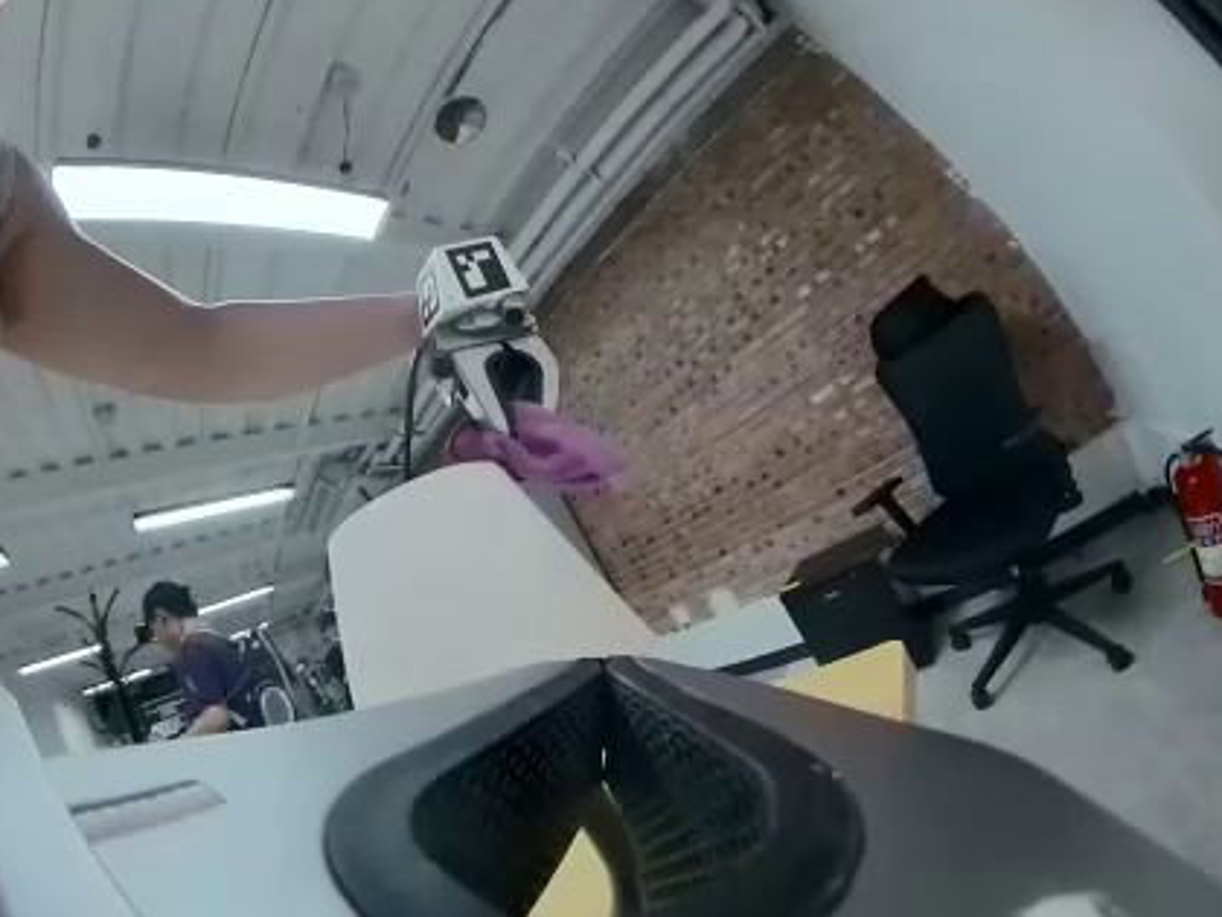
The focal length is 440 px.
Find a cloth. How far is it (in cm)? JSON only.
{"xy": [551, 452], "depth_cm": 34.2}
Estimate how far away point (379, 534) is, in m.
0.244
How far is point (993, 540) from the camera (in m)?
0.911
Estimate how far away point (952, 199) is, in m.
1.341
